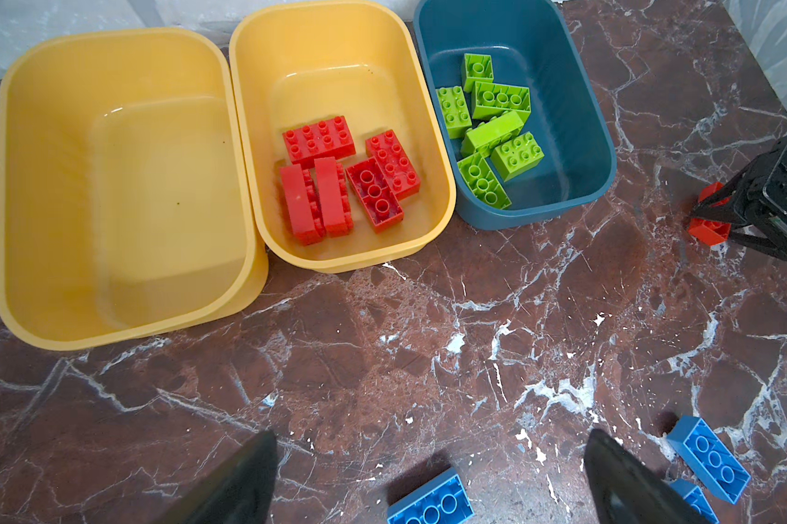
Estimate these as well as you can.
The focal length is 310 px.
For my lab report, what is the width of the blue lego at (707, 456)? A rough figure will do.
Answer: 4 cm
